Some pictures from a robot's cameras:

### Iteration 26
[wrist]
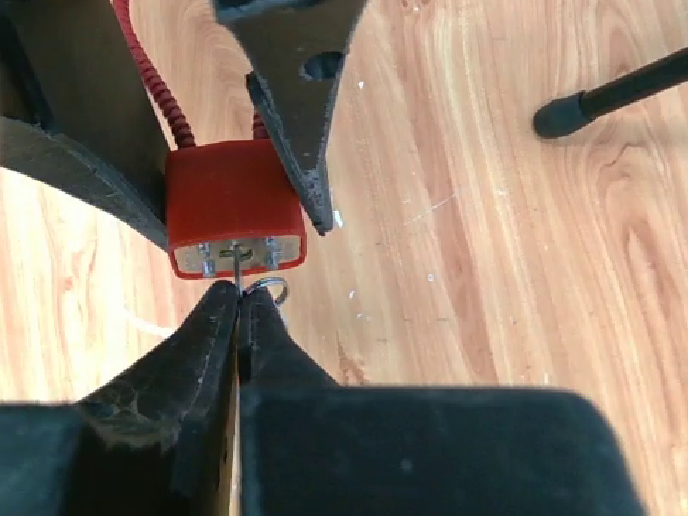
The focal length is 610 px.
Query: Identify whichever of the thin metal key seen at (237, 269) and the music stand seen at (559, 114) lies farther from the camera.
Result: music stand

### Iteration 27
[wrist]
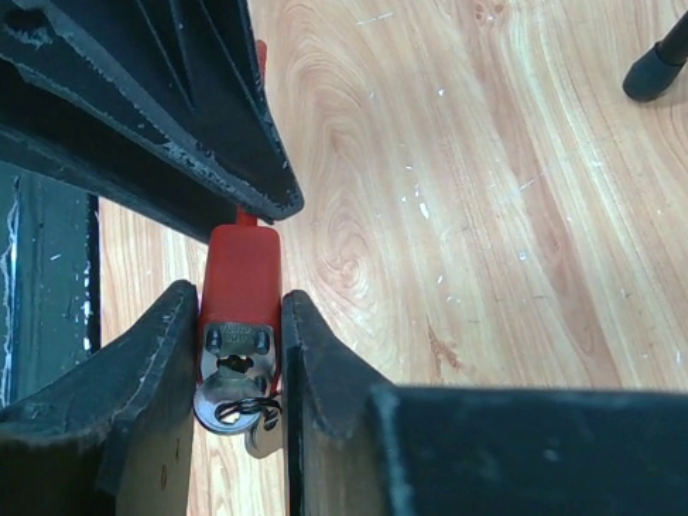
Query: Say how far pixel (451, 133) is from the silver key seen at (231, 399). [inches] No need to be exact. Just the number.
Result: 10
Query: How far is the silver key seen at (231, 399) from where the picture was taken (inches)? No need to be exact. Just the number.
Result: 5
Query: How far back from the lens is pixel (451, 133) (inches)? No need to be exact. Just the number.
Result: 13
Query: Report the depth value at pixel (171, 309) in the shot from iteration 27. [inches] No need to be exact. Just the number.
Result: 5
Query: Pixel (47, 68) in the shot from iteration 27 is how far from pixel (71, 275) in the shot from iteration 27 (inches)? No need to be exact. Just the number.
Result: 12
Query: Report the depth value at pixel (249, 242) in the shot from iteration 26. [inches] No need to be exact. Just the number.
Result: 6
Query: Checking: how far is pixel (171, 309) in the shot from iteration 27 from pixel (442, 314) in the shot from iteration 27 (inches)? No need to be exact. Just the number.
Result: 8
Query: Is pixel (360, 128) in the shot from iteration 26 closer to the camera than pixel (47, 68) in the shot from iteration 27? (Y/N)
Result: N
